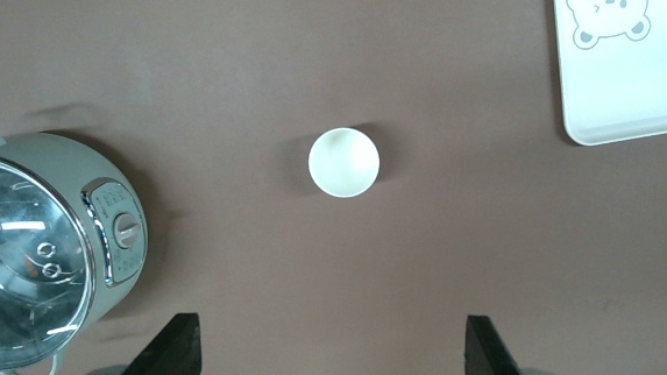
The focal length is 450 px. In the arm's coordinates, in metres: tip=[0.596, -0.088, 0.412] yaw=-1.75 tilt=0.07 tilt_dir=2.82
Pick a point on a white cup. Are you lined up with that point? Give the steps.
White cup: pixel (342, 158)
Spot straight below the gripper: (355, 177)
Offset right in the picture ≈ -0.014 m
Offset up in the picture ≈ 0.020 m
Picture right, in the arm's axes = (cos(yaw), sin(yaw)) = (cos(-1.75), sin(-1.75)) = (-0.178, -0.984)
Picture up, in the arm's axes = (-sin(yaw), cos(yaw)) = (0.984, -0.178)
Move = offset right × picture right + offset up × picture up = -0.014 × (-0.178, -0.984) + 0.020 × (0.984, -0.178) = (0.022, 0.010) m
New position = tip + move = (0.596, -0.088) + (0.022, 0.010) = (0.618, -0.078) m
Distance to move = √(0.022² + 0.010²) = 0.024 m
Lined up (within 0.02 m)? 0.024 ≥ 0.02, so no
